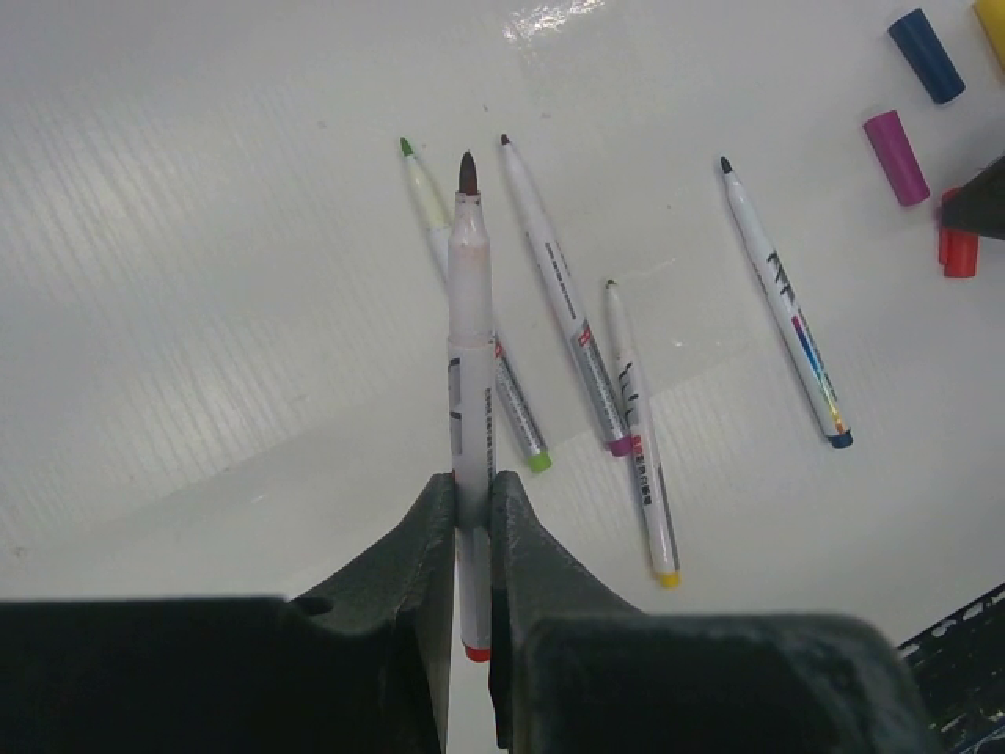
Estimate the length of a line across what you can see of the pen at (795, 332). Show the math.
Real span ≈ 13.4 cm
Endpoints: (722, 158), (844, 447)
Span in the image = √((844 - 722)² + (447 - 158)²) = 314 px
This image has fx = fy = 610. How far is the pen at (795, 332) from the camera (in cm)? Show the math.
Distance = focal length × real span / span in the image = 610 × 13.4 / 314 = 26.0 cm
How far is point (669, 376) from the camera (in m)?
0.25
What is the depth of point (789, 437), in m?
0.27
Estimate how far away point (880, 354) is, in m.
0.27
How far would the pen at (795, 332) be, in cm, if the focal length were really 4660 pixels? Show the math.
Distance = focal length × real span / span in the image = 4660 × 13.4 / 314 = 198.9 cm
